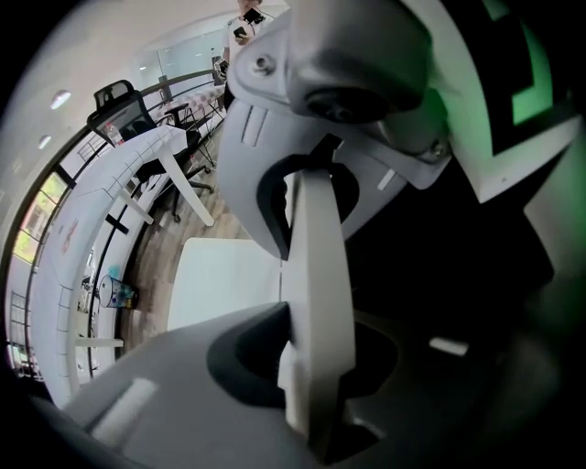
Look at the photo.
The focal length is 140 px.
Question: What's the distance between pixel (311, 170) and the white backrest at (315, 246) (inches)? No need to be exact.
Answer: It's about 2 inches.

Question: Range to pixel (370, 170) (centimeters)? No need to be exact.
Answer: Roughly 7 centimeters from the viewpoint.

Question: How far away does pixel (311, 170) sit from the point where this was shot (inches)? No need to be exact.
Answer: Approximately 3 inches.

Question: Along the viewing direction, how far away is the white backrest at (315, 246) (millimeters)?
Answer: I'd estimate 60 millimeters.

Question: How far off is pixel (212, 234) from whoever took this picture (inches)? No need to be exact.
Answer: 36 inches, roughly.

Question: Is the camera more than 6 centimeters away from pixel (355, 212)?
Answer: Yes

